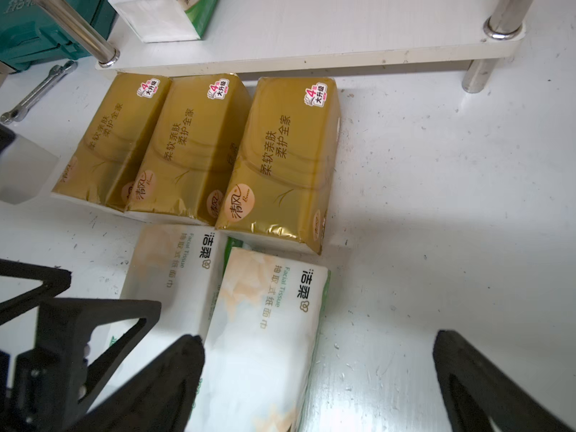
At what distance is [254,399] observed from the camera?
186 mm

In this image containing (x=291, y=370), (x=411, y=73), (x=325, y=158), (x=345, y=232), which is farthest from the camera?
(x=411, y=73)

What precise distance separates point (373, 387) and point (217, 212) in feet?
0.691

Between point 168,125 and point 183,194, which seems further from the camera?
point 168,125

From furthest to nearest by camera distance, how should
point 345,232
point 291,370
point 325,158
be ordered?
point 345,232 > point 325,158 > point 291,370

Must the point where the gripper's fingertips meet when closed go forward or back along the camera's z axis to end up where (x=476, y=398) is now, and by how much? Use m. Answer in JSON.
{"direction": "back", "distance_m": 0.028}

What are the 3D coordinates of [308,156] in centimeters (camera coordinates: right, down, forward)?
(2.0, -5.0, 21.3)

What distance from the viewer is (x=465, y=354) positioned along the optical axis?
74 millimetres

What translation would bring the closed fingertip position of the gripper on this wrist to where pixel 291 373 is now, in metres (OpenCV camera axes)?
(-0.007, 0.062, 0.090)

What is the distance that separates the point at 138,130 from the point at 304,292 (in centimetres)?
24.1

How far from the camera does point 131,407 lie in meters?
0.071

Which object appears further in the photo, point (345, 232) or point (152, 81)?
point (152, 81)

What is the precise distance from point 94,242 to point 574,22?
0.653 metres

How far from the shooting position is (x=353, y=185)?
269mm

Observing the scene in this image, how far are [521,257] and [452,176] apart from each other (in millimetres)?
94

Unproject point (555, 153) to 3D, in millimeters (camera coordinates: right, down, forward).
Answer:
(274, -60, 217)

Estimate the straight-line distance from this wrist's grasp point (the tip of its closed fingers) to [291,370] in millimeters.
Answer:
108

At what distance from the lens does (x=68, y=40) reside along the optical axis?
17.39 inches

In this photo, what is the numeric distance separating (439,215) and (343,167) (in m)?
0.114

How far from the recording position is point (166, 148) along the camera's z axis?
0.258 metres

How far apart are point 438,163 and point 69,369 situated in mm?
326

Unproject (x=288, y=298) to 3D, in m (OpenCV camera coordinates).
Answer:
(0.002, 0.063, 0.200)

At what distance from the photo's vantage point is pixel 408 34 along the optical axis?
229mm

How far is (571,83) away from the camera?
231mm

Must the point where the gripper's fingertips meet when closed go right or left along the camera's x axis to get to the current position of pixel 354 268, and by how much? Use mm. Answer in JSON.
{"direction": "right", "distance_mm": 59}

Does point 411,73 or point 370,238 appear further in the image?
point 411,73

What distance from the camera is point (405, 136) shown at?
0.268 m
